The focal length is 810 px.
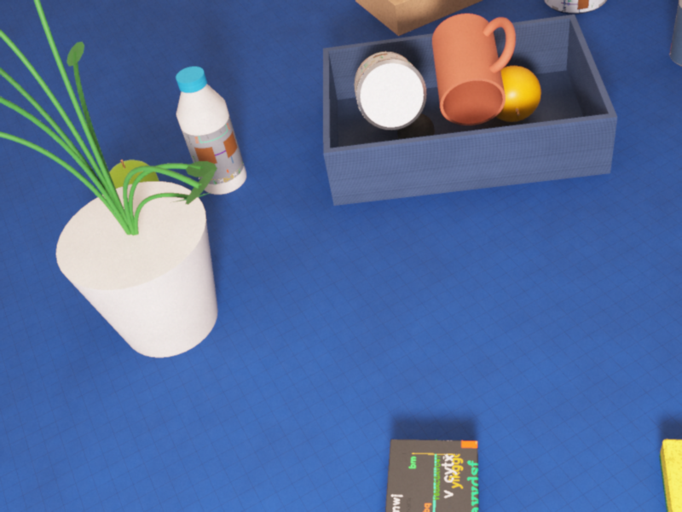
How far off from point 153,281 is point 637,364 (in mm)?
422

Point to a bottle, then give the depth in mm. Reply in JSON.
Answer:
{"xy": [209, 130], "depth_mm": 873}

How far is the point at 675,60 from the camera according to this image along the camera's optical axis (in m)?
0.97

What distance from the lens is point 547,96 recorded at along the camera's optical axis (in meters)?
0.97

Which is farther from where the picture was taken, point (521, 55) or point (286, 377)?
point (521, 55)

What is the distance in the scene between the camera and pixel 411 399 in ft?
2.33

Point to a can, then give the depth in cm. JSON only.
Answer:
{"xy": [390, 90], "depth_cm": 85.2}

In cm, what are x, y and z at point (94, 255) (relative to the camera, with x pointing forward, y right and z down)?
(71.3, -21.8, 0.0)

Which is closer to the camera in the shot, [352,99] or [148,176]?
[148,176]

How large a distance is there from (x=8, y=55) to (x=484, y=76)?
0.77 metres

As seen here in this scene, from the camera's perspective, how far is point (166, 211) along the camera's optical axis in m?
0.74

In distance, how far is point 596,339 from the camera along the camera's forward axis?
2.378ft

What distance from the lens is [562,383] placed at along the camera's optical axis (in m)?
0.70

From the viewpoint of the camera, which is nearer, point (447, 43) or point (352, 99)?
point (447, 43)

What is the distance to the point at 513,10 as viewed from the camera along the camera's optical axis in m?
1.12

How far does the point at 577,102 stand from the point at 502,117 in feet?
0.33

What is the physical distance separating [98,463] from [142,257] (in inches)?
7.32

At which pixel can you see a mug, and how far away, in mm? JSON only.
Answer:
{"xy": [471, 61], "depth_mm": 859}

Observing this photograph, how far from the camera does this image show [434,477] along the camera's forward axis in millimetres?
627

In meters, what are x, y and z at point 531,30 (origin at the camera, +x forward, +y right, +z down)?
(0.959, 0.226, -0.268)
